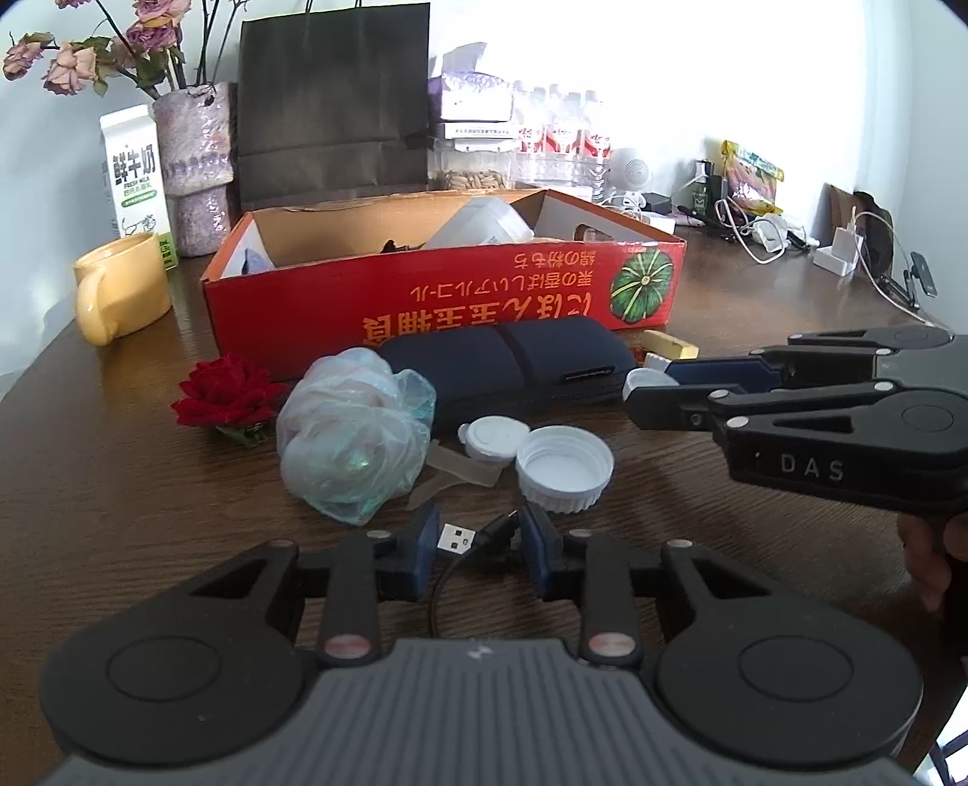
**Question:** What's the minimum gripper opening that fits around the white cap seen at x=492, y=438?
**Answer:** Approximately 2.9 cm

**Question:** Which is nearer to us in this shot, the red cardboard box or the white cap seen at x=492, y=438?
**Answer:** The white cap

**Question:** Please estimate how far the white cap seen at x=492, y=438 lies from the red cardboard box seen at x=331, y=295.
**Answer:** Approximately 11.9 cm

